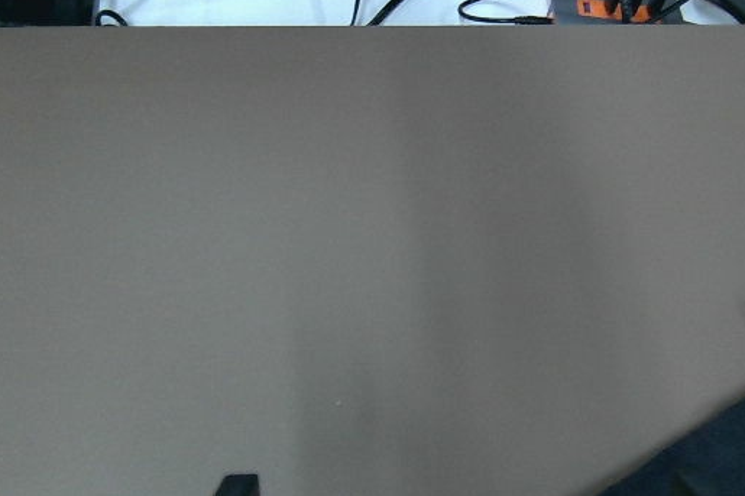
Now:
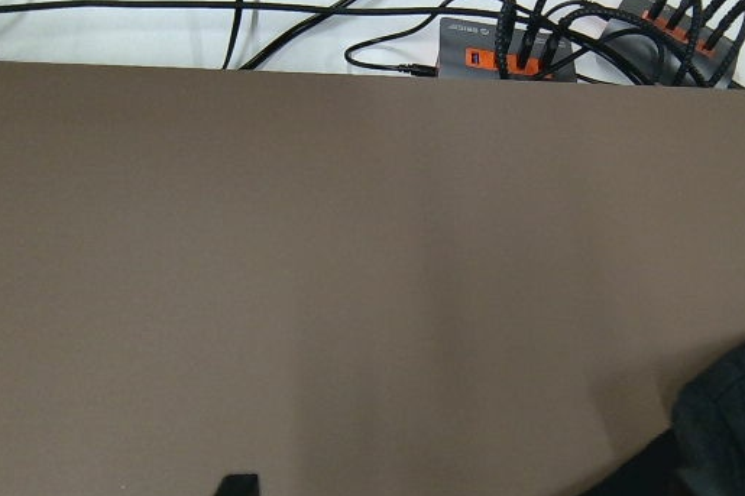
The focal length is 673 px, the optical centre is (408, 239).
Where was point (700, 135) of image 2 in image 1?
out of view
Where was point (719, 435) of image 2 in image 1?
out of view
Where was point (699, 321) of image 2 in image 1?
out of view
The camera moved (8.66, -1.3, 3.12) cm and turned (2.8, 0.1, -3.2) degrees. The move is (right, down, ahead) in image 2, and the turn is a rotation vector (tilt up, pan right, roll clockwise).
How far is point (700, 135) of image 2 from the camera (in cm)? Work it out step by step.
Match in image 1: out of view, so can't triangulate
Estimated depth ≈ 38.9 cm
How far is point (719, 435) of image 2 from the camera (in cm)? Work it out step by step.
Match in image 1: out of view, so can't triangulate
Estimated depth ≈ 30.0 cm
